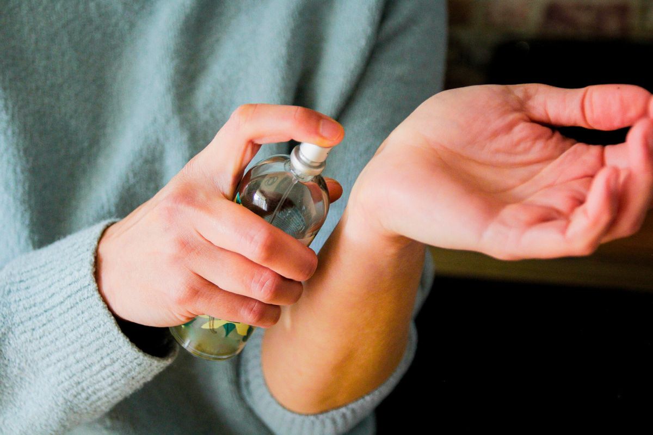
Input: The white pump nozzle at (308, 159) — depth?
Output: 42.9 cm
Input: Which is nearer in depth, the clear glass bottle at (279, 208) or the spot at pixel (634, 140)?
Output: the spot at pixel (634, 140)
Input: farther from camera: the spot at pixel (210, 213) or the spot at pixel (260, 365)?
Output: the spot at pixel (260, 365)
